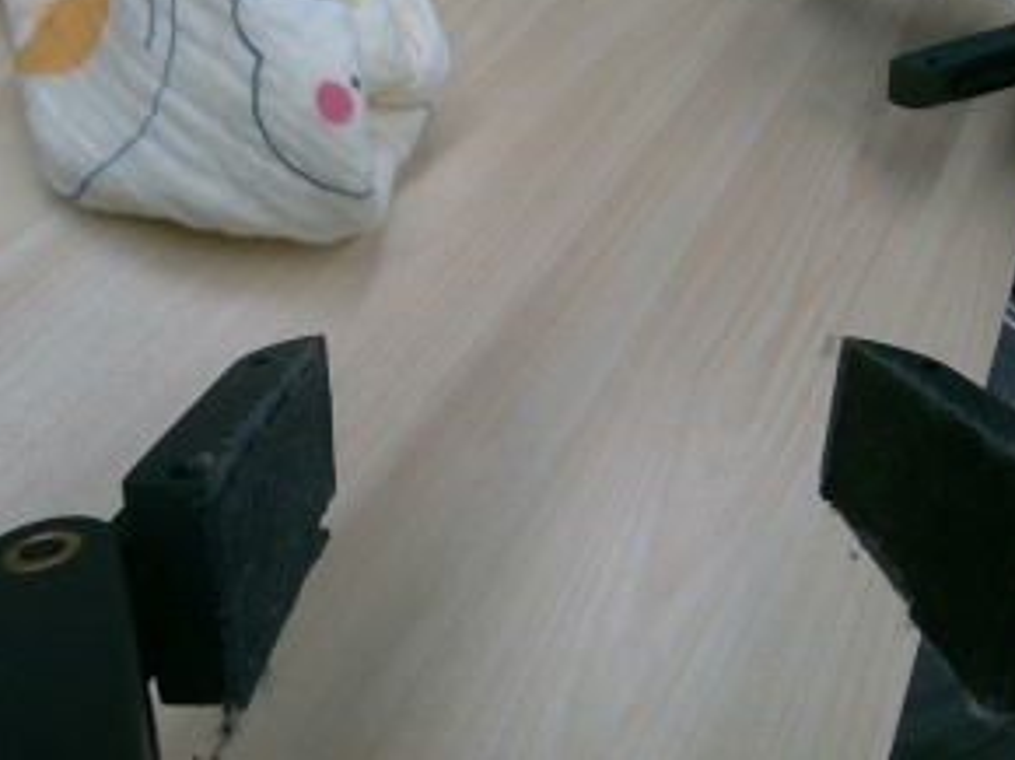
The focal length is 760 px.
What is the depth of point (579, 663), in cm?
16.5
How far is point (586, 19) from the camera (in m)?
0.255
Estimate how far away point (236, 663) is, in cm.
7.1
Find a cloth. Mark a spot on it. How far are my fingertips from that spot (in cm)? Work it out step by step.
Where the fingertips would meet: pixel (579, 390), depth ≈ 11.4 cm
Cloth: pixel (208, 78), depth ≈ 15.2 cm
Forward = object depth - fingertip depth = 15.2 - 11.4 = 3.8 cm
Right of the fingertips ≈ -7.1 cm
Down from the fingertips ≈ -6.0 cm
Total distance = √(forward² + right² + down²) = √(3.8² + (-7.1)² + (-6.0)²) = 10.0 cm
